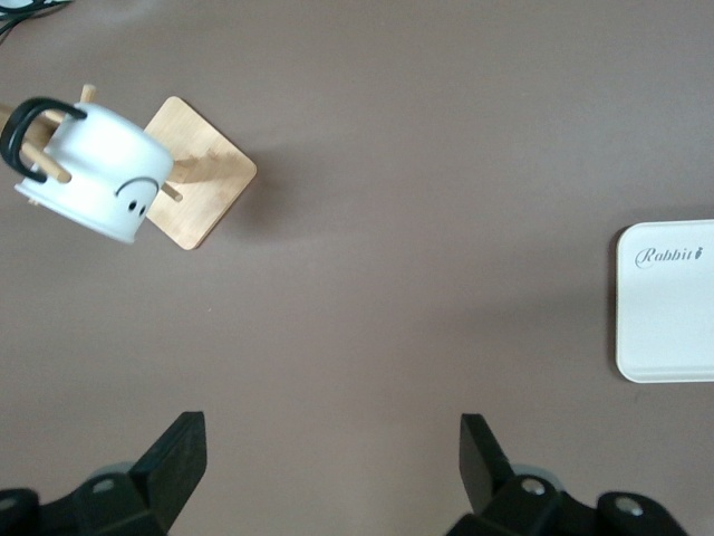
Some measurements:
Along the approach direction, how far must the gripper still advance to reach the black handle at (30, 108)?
5.8 inches.
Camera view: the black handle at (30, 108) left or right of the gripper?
Left.
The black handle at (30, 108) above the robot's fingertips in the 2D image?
Yes.
